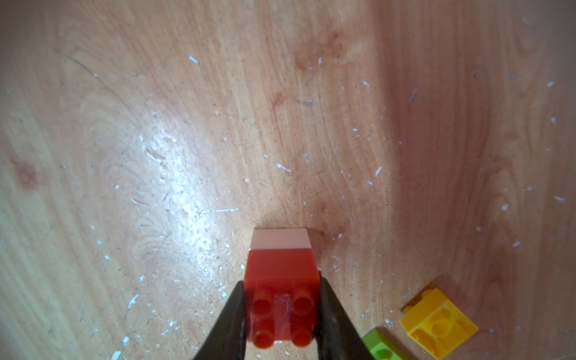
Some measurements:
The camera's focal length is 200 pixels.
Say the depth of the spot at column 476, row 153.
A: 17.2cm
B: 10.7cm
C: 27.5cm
B

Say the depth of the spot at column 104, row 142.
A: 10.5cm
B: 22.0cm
A

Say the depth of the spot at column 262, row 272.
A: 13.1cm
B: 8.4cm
B

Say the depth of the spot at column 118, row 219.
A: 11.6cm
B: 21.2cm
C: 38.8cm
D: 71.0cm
A

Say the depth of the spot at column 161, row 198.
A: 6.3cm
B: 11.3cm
B

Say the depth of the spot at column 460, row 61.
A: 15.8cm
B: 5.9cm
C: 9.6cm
C

